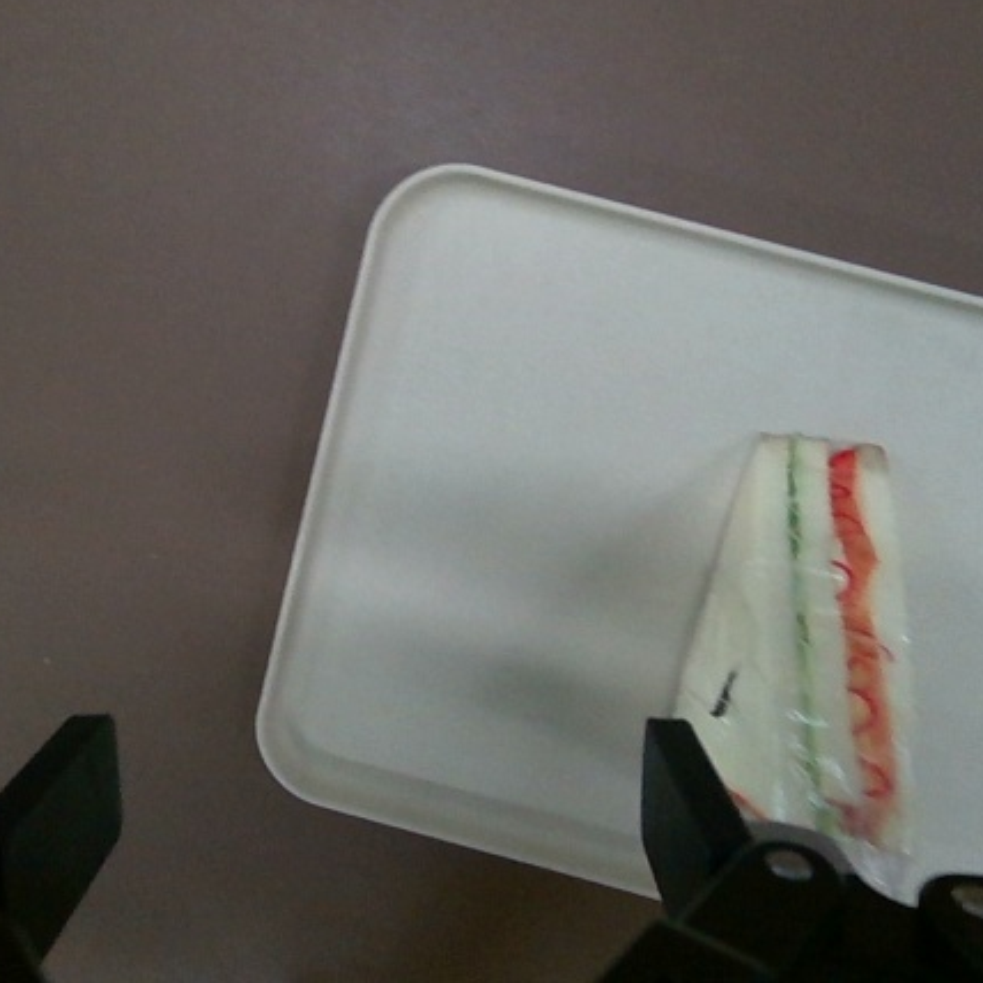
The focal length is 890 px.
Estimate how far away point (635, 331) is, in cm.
34.2
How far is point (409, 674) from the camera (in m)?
0.37
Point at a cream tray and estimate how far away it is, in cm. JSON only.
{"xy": [494, 455], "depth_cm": 35.4}
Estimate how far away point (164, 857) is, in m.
0.40
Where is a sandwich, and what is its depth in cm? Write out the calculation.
Pixel: (814, 614)
Opposite edges: (694, 631), (906, 655)
Size in the image = sqrt((906 - 694)**2 + (655 - 631)**2) = 213 px
Physical size ~ 7.8 cm
Depth = focal length * physical size / size in the image = 890 * 7.8 / 213 = 32.6 cm
